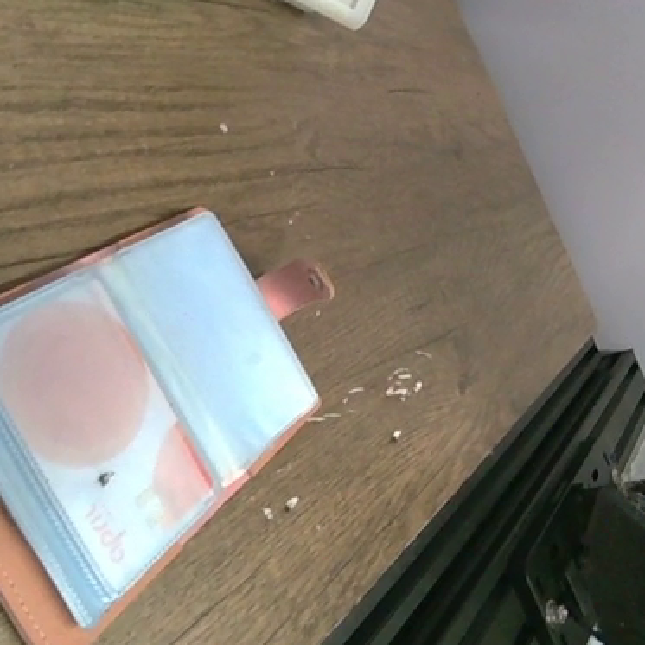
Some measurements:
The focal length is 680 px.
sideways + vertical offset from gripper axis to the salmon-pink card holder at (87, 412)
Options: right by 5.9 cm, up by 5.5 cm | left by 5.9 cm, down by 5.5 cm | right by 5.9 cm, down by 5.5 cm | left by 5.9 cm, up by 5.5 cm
left by 5.9 cm, down by 5.5 cm
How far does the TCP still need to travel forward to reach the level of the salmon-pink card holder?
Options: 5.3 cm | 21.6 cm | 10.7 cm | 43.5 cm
10.7 cm
